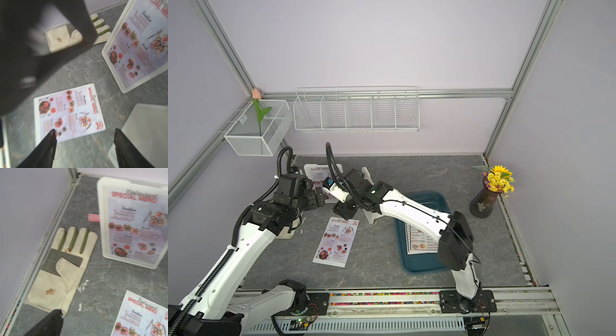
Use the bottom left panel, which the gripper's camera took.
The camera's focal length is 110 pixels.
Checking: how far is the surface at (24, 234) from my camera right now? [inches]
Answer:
16.9 in.
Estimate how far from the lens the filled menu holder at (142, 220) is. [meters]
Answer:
0.215 m.
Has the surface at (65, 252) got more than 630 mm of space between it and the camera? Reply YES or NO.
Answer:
NO.
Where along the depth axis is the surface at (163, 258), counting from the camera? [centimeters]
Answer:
31.4 cm.
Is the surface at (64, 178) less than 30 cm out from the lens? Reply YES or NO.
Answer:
NO.
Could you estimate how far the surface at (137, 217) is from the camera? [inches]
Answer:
8.5 in.
